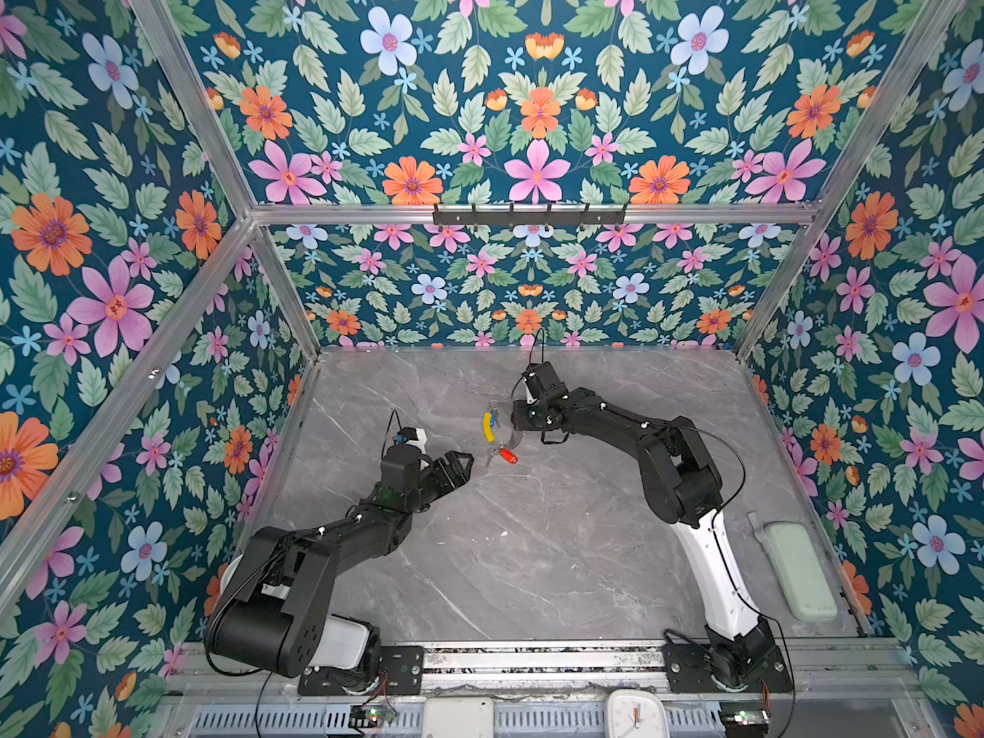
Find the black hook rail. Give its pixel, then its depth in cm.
(549, 218), 93.4 cm
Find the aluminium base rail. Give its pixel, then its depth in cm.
(447, 671), 76.7 cm
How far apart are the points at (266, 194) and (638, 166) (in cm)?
75.7
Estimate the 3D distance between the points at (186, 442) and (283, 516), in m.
0.23
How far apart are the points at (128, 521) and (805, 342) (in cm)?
133.5
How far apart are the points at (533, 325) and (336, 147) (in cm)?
60.5
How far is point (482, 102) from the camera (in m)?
0.80
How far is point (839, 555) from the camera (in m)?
0.92
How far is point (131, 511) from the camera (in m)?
0.69
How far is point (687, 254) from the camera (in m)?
1.05
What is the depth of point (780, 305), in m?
1.11
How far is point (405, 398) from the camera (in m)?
1.13
